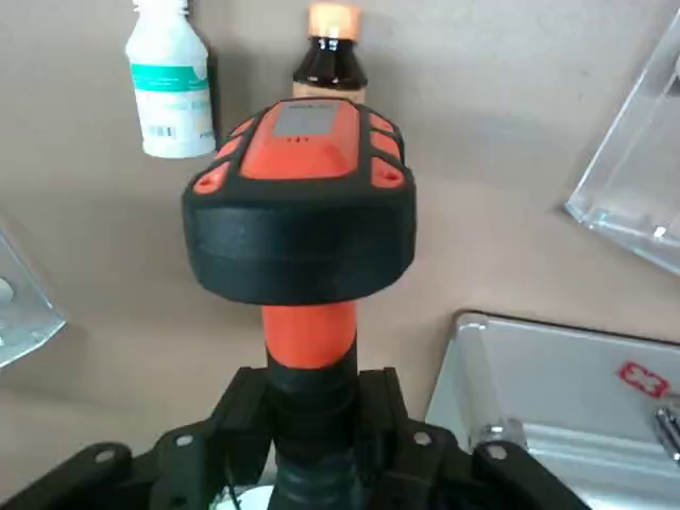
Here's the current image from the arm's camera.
Operator: Any white bottle in view?
Robot: Yes.
Operator: Depth of the brown bottle from the viewer in inches? Write 'skip' for anything that's not in the picture.
Robot: 9.0
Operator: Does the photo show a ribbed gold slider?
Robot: No.
